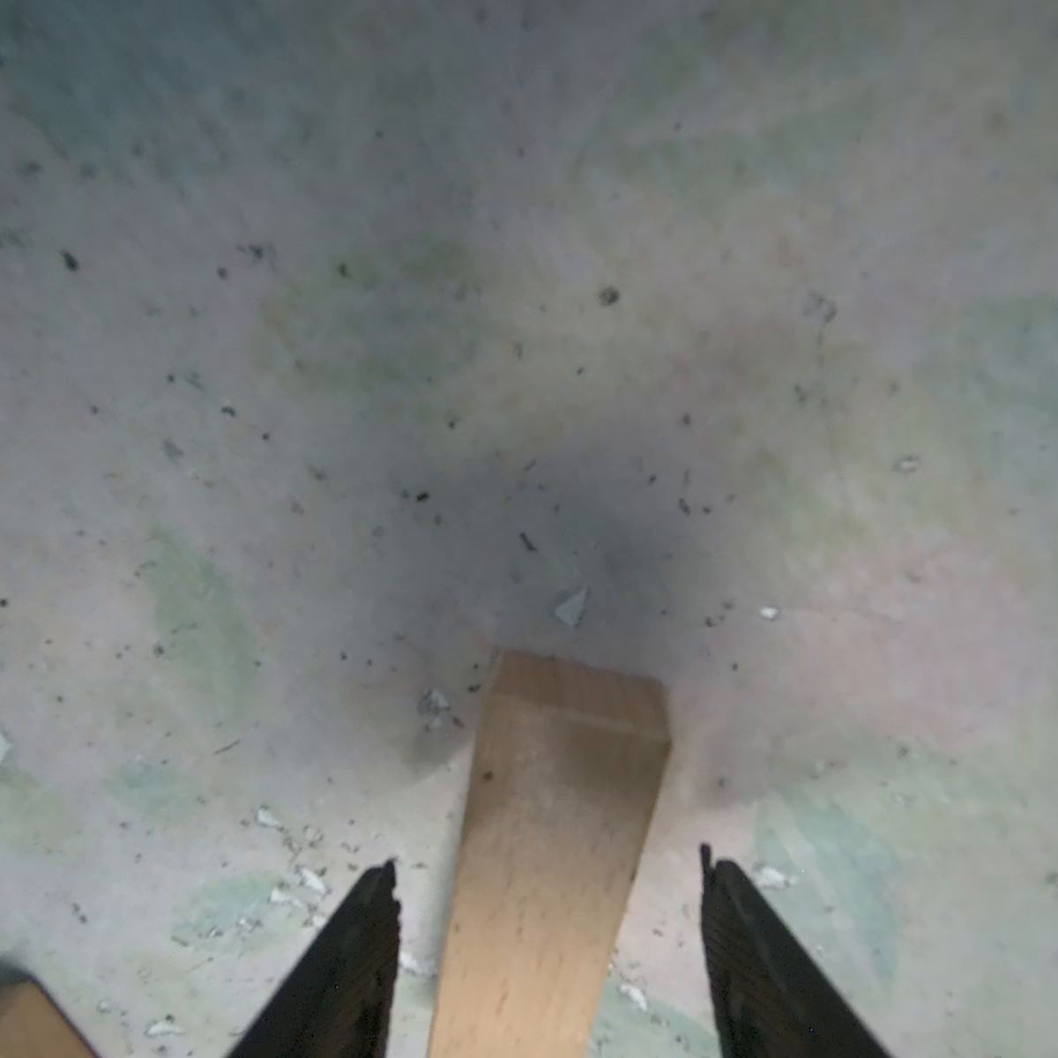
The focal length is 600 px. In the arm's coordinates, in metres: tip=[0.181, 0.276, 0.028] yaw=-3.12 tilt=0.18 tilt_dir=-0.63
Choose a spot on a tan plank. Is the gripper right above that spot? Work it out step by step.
Tan plank: pixel (554, 825)
Spot straight below the gripper: (538, 886)
Gap right in the picture ~ 0.002 m
Gap up in the picture ~ 0.012 m
Picture right, in the arm's axes = (cos(yaw), sin(yaw)) = (cos(-3.12), sin(-3.12)) = (-1.000, -0.022)
Picture up, in the arm's axes = (-sin(yaw), cos(yaw)) = (0.022, -1.000)
Move = gap right * picture right + gap up * picture up = 0.002 * (-1.000, -0.022) + 0.012 * (0.022, -1.000) = (-0.002, -0.012) m
Target = tip + move = (0.181, 0.276) + (-0.002, -0.012) = (0.179, 0.264) m
Length of the move = sqrt((-0.002)**2 + (-0.012)**2) = 0.012 m
Lined up (within 0.02 m)? 0.012 < 0.02, so yes
